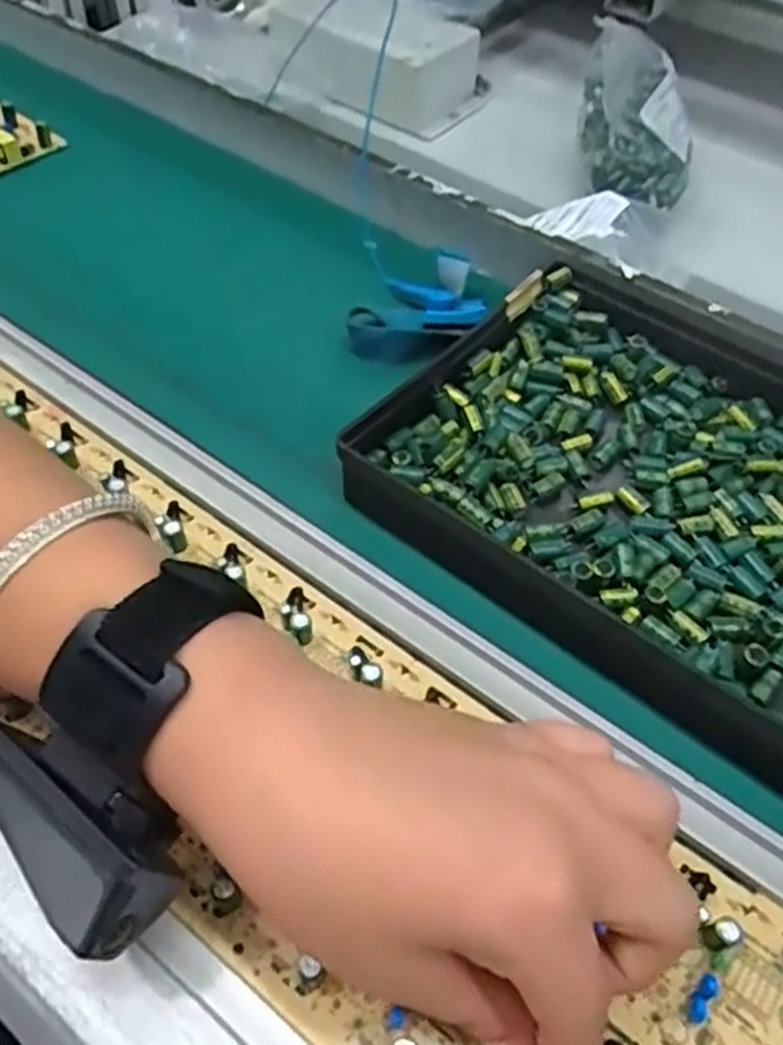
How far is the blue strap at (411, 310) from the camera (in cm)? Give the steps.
Endpoints: (349, 312), (487, 312)
Real size ≈ 6.9 cm
Size in pixels = 487 - 349 = 138 px
Focal length ≈ 810 px
Distance from the camera = focal length × real size / size in pixels = 810 × 6.9 / 138 = 40.5 cm
